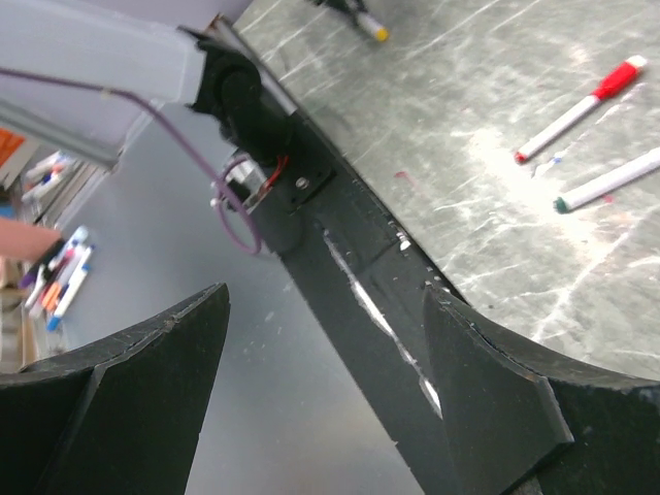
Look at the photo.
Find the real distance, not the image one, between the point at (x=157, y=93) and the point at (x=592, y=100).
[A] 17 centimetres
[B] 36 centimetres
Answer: B
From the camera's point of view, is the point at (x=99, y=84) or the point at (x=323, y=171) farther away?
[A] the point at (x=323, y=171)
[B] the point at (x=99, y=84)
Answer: A
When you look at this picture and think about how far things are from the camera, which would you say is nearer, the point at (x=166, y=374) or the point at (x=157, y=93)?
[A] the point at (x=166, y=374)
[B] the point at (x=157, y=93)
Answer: A
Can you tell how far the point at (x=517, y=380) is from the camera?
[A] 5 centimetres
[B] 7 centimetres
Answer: B
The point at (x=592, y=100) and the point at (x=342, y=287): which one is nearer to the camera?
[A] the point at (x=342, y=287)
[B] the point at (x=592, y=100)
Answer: B
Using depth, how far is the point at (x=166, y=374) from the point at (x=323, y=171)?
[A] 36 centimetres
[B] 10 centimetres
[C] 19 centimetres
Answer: A
